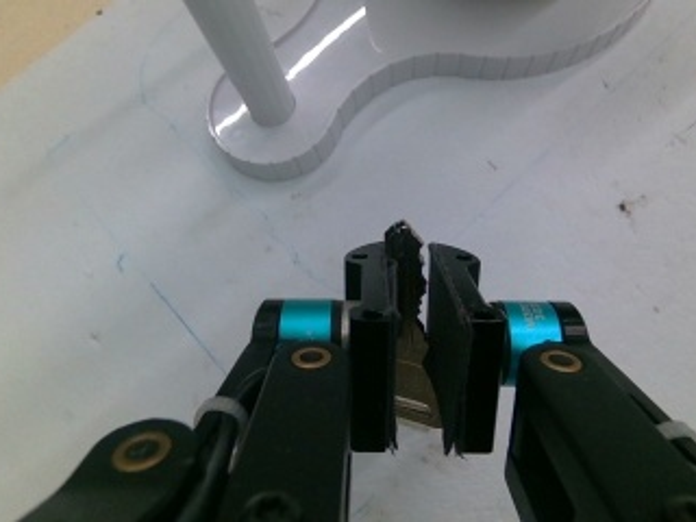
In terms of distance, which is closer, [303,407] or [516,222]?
[303,407]

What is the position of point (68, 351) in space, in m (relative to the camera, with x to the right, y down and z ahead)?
(-0.120, 0.039, 0.206)

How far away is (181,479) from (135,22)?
0.833 feet

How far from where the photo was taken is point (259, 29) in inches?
6.35

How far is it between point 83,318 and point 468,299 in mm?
186

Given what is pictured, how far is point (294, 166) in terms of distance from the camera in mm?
205

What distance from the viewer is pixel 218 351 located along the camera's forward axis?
0.200 meters

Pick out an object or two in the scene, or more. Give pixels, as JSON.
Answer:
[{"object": "key", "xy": [407, 266]}]

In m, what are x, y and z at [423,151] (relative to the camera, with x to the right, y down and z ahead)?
(0.034, -0.049, 0.210)

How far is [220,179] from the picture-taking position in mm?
217

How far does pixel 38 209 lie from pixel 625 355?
26.4 centimetres

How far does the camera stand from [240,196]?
21.4 cm

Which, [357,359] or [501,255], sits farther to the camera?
[501,255]

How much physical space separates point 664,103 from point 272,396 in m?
0.224

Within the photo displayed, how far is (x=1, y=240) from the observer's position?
22.1cm

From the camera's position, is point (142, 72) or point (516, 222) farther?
point (142, 72)

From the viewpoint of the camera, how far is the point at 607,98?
0.678 ft

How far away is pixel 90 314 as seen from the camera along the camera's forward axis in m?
0.209
